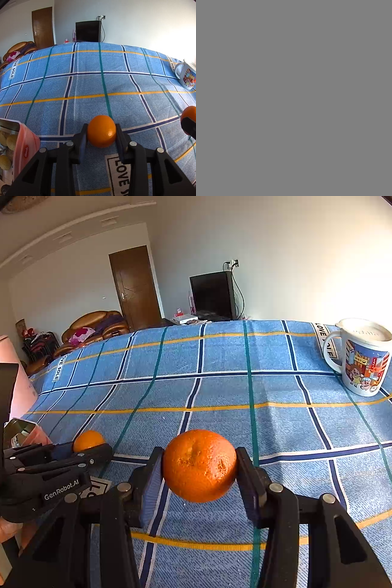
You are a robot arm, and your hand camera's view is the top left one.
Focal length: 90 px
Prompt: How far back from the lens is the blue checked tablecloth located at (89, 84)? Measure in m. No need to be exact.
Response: It's about 0.20 m away.

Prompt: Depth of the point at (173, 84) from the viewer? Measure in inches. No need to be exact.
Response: 9 in from the camera.

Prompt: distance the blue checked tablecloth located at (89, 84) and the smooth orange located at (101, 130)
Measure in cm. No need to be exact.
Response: Roughly 13 cm in a straight line.

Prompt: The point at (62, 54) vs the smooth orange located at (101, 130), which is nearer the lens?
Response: The nearer one is the smooth orange located at (101, 130).

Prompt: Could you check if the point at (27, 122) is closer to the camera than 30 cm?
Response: Yes

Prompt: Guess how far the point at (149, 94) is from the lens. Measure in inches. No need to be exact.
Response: Looks like 7 in.

